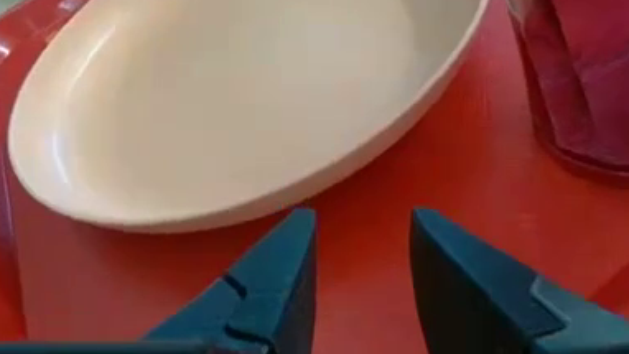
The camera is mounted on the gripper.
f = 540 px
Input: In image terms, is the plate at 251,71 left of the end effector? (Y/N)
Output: Y
